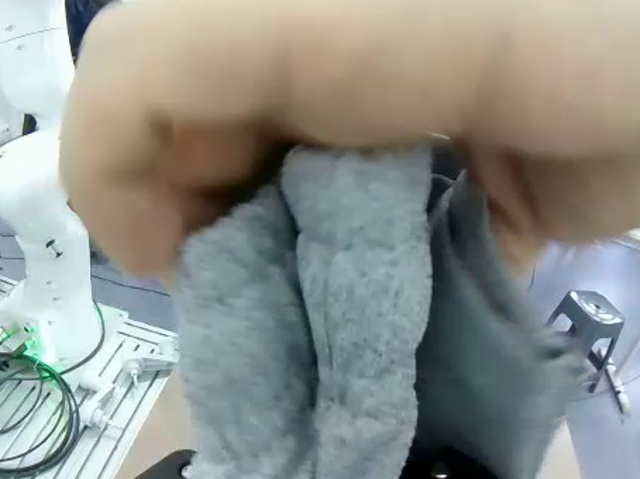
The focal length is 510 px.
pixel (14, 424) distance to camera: 63.8 cm
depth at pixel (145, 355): 81.8 cm
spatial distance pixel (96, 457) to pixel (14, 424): 14.3 cm
